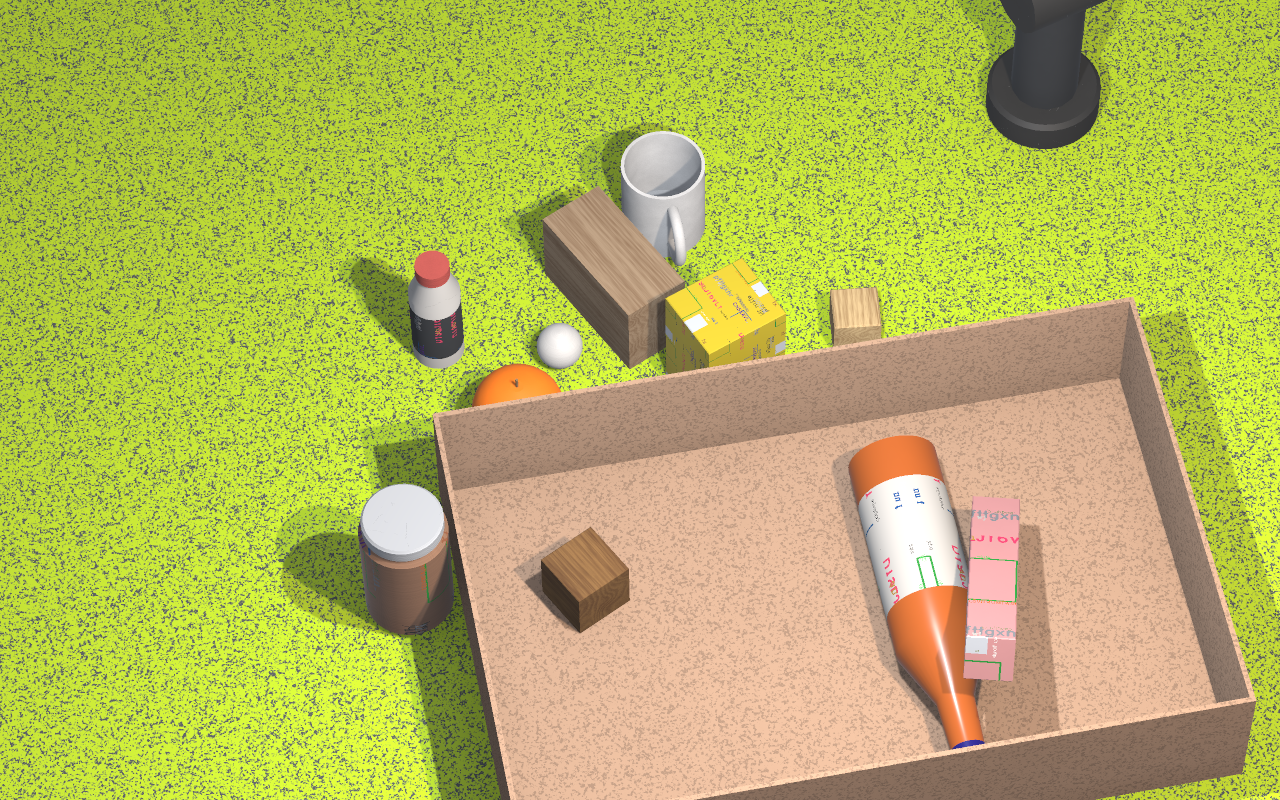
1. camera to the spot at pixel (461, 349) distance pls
Approximately 4.13m.
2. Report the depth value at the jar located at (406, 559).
Approximately 3.88m.
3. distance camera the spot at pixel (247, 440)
Approximately 4.09m.
